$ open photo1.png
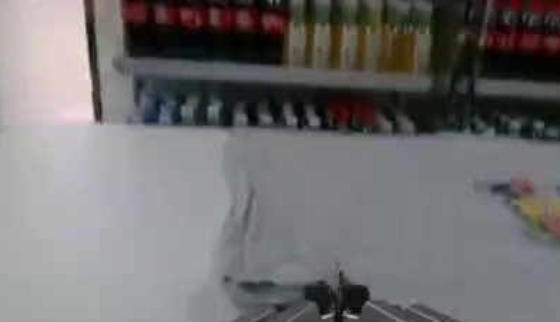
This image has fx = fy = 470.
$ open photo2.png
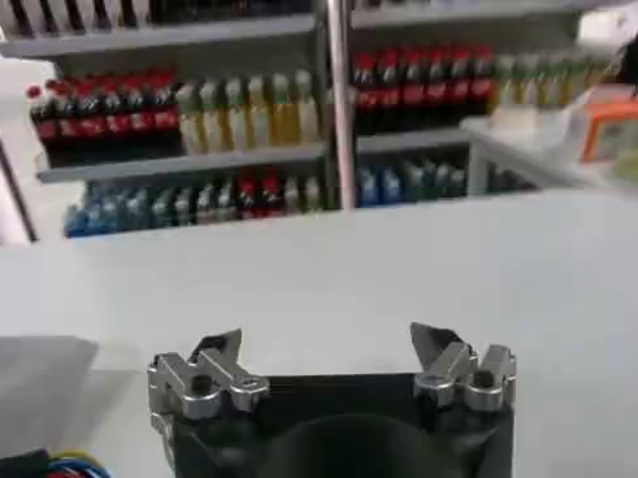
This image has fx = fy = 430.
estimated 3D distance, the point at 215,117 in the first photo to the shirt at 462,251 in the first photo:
105.4 cm.
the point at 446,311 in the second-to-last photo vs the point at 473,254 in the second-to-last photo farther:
The point at 473,254 in the second-to-last photo.
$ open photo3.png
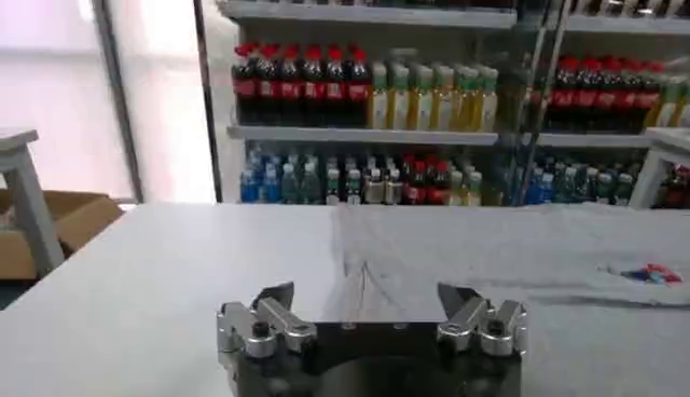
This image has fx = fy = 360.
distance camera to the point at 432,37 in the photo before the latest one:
153.9 cm.
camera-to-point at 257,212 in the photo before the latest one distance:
140.5 cm.
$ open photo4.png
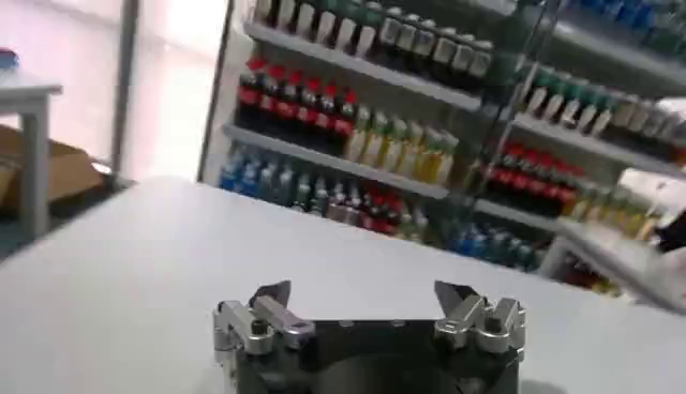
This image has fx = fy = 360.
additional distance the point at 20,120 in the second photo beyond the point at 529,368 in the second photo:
150.0 cm.
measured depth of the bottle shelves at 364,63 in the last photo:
124.0 cm.
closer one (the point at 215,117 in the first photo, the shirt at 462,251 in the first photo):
The shirt at 462,251 in the first photo.
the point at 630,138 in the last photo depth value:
144.2 cm.
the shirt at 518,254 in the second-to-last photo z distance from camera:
36.8 cm.
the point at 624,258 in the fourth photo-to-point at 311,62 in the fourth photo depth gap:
43.9 cm.
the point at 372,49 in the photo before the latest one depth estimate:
138.4 cm.
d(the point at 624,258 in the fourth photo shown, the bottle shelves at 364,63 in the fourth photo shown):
102.9 cm.
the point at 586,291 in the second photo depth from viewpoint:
41.1 cm.
